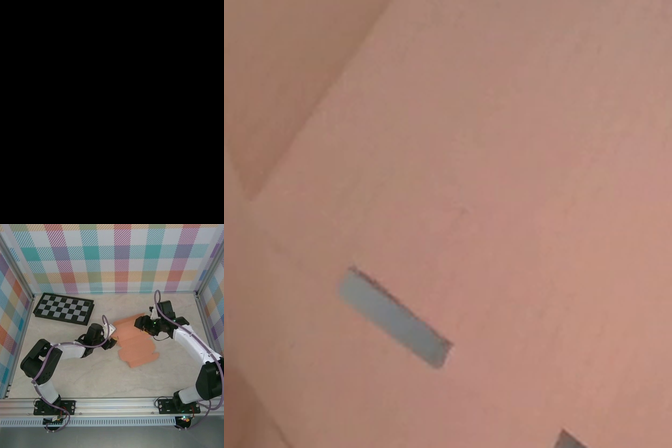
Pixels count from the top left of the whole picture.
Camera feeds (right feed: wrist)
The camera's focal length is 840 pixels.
Estimate the distance that separates the spot at [419, 86] and the spot at [503, 52]. Measure in mm. A rough figure will do. about 20 mm
Need the farther of the spot at [497, 292] and the paper box located at [649, 146] from the camera. the paper box located at [649, 146]
What's the depth of the spot at [510, 151] in this frame, in mm? A rough figure will do. about 151 mm
Range to the spot at [493, 245], in mm? A rough figure will do. about 144 mm
